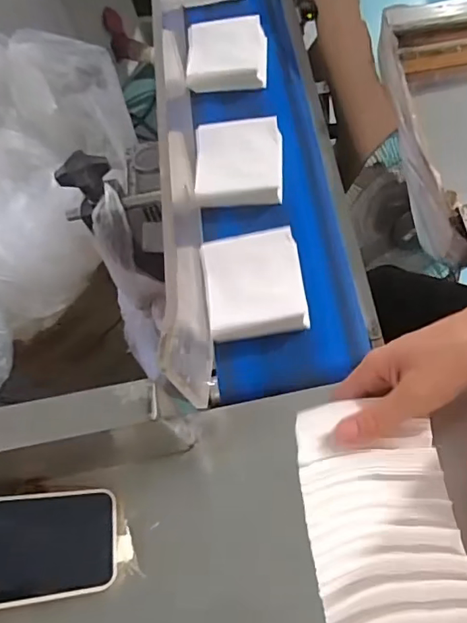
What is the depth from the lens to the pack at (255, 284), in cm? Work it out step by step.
Edge pixels: (244, 234), (261, 336)
Real size across the view ≈ 9.9 cm
Apparent size = √((261 − 244)² + (336 − 234)²) = 103 px
Focal length ≈ 520 px
Depth = focal length × real size / apparent size = 520 × 9.9 / 103 = 50.0 cm
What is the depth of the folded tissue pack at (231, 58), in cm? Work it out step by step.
Edge pixels: (187, 53), (267, 52)
Real size across the view ≈ 10.0 cm
Apparent size = √((267 − 187)² + (53 − 52)²) = 80 px
Depth = focal length × real size / apparent size = 520 × 10.0 / 80 = 65.0 cm
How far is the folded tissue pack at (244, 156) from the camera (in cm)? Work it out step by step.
Edge pixels: (238, 119), (238, 206)
Real size across the view ≈ 9.3 cm
Apparent size = 206 − 119 = 87 px
Depth = focal length × real size / apparent size = 520 × 9.3 / 87 = 55.6 cm
